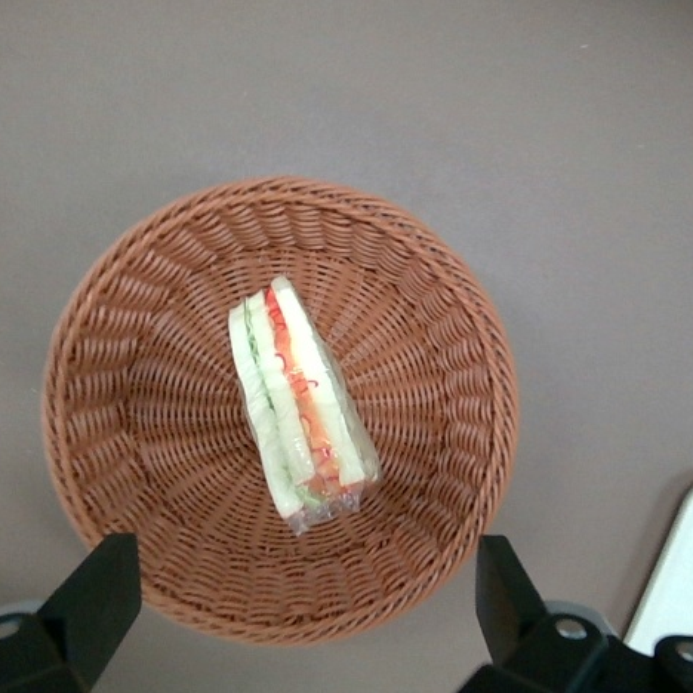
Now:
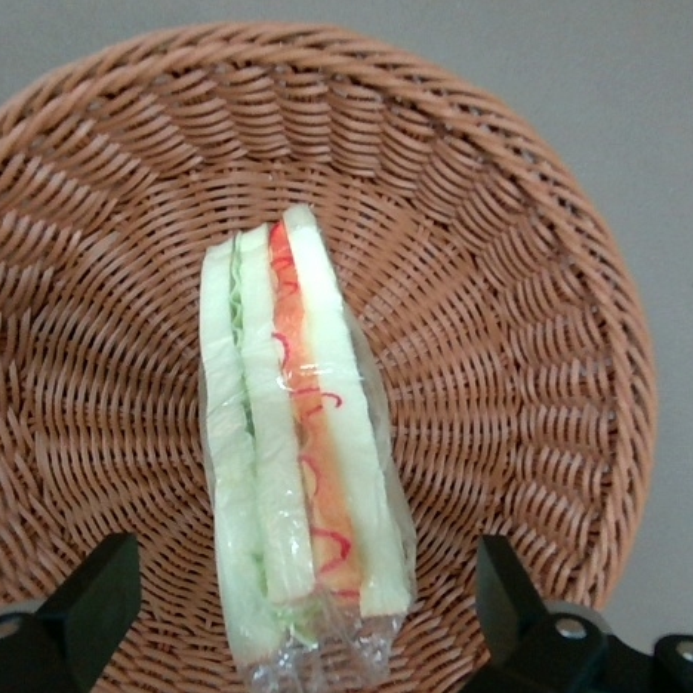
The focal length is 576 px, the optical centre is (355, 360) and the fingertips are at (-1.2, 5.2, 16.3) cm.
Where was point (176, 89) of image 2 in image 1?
[199, 224]
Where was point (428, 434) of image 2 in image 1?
[385, 402]
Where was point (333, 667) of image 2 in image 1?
[331, 513]
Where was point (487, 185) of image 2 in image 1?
[388, 245]
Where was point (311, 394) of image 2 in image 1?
[301, 382]
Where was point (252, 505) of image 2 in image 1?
[278, 442]
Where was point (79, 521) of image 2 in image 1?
[175, 495]
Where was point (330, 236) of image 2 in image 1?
[302, 289]
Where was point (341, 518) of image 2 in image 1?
[324, 440]
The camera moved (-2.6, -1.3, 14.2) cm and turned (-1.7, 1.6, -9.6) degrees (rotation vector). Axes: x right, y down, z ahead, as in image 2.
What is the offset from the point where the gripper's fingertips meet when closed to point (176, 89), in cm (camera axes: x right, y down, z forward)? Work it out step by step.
In image 1: (199, 224)
Lens distortion: small
Corrected for the turn = (199, 224) rotated by (1.7, -1.6, 9.6) degrees = (207, 179)
Shift in y = 179 - 89 = 90 px
Pixels from centre = 179 - 360 = -181 px
Depth = (focal length * move down - pixels from centre * move ahead) / shift = (576 * (-1.3) - (-181) * 14.2) / 90 = (-748.8 - (-2570.2)) / 90 = 1821.4 / 90 = 20.2 cm
Right of the camera = (x - centre x) * depth / focal length = (176 - 355) * 20.2 / 576 = -6.3 cm
Down from the camera = (y - centre y) * depth / focal length = (89 - 360) * 20.2 / 576 = -9.5 cm
Offset = (right, down, depth) - fingertips = (-6.3, -9.5, 20.2) - (-1.2, 5.2, 16.3) = (-5.1, -14.7, 3.9) cm
Between the fingers? no
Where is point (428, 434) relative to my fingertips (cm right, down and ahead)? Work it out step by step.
In image 1: (385, 402)
Lens distortion: small
Corrected for the turn = (385, 402) rotated by (1.7, -1.6, 9.6) degrees = (363, 388)
Shift in x = 363 - 428 = -65 px
Pixels from centre = 363 - 355 = 8 px
Depth = (focal length * move right - pixels from centre * move ahead) / shift = (576 * (-2.6) - 8 * 14.2) / (-65) = (-1497.6 - 113.6) / (-65) = -1611.2 / (-65) = 24.8 cm
Right of the camera = (x - centre x) * depth / focal length = (428 - 355) * 24.8 / 576 = 3.1 cm
Down from the camera = (y - centre y) * depth / focal length = (434 - 360) * 24.8 / 576 = 3.2 cm
Offset = (right, down, depth) - fingertips = (3.1, 3.2, 24.8) - (-1.2, 5.2, 16.3) = (4.3, -2.0, 8.5) cm
Between the fingers? no
